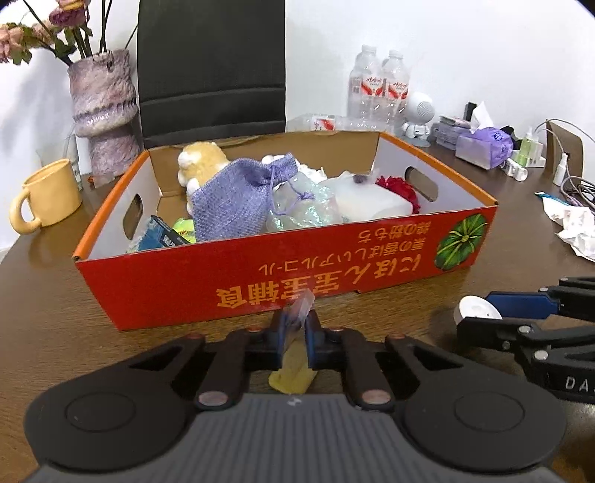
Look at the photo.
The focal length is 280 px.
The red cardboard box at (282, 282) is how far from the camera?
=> ~178 mm
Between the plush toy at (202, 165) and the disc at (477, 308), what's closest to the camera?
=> the disc
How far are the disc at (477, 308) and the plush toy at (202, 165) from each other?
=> ~274 mm
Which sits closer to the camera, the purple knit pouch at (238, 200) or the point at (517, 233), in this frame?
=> the purple knit pouch at (238, 200)
